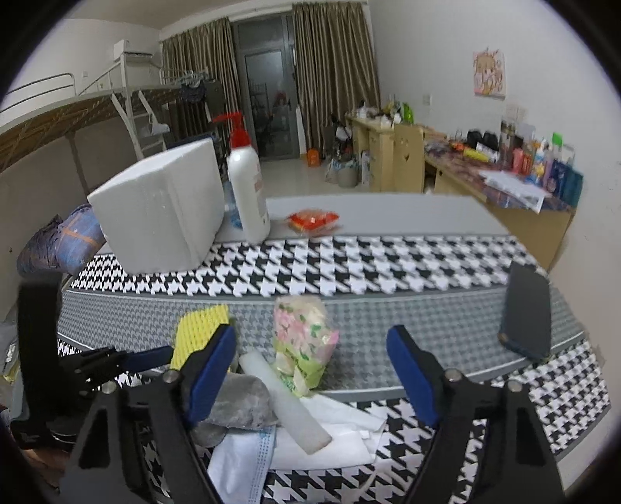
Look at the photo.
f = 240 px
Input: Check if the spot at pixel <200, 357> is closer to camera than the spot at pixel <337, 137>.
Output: Yes
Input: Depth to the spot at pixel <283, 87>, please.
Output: Around 2.921 meters
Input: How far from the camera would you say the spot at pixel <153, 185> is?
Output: Around 0.232 meters
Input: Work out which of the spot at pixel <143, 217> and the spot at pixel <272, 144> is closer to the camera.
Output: The spot at pixel <143, 217>
